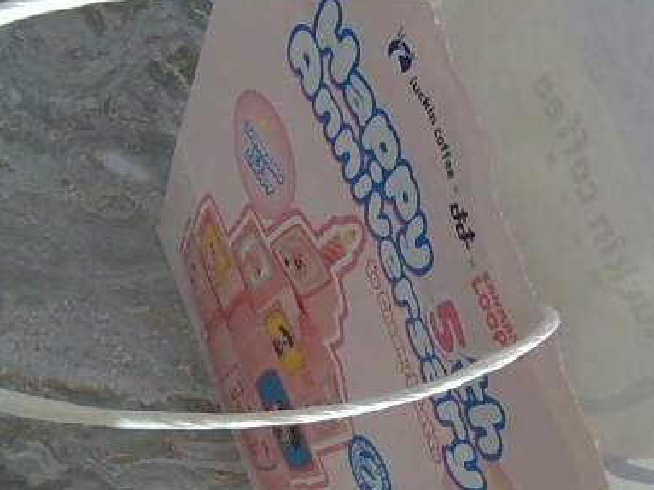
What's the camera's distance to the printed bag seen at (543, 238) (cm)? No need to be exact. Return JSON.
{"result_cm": 27}

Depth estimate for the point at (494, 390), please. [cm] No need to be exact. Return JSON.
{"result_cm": 15}

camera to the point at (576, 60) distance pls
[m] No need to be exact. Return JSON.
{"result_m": 0.24}

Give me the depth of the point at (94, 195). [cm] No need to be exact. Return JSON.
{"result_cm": 42}

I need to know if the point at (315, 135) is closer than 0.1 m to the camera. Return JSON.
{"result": false}

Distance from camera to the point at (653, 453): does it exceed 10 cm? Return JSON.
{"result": true}

